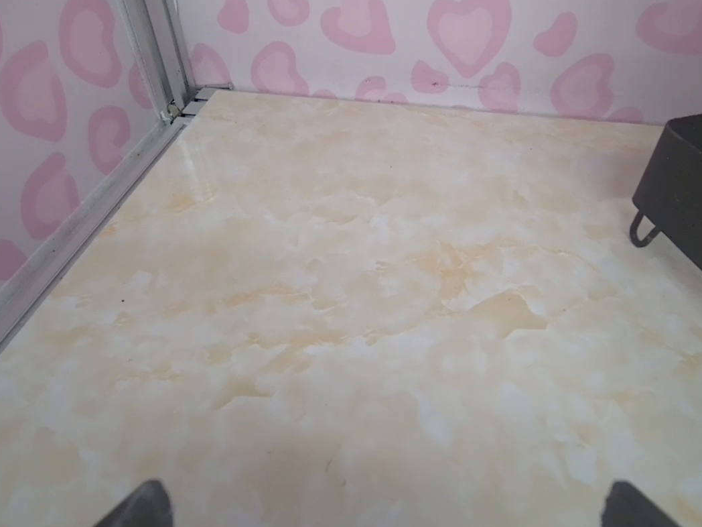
(1) Looking at this photo, what's the depth of the surface at (478, 159)?
Solution: 0.351 m.
(2) Looking at this photo, what's the depth of the surface at (17, 102)?
Solution: 0.334 m.
(3) Looking at this photo, what's the depth of the surface at (522, 152)?
Solution: 0.357 m.
(4) Looking at this photo, what's the depth of the surface at (327, 72)?
Solution: 0.450 m.
(5) Looking at this photo, what's the depth of the surface at (152, 86)?
Solution: 0.460 m.
(6) Looking at this photo, what's the depth of the surface at (328, 21)?
Solution: 0.418 m.
(7) Is distance camera to the surface at (441, 56) smaller than 0.8 m?
Solution: yes
(8) How far are the surface at (522, 152) and the surface at (152, 86) from each other?
Solution: Around 0.362 m.
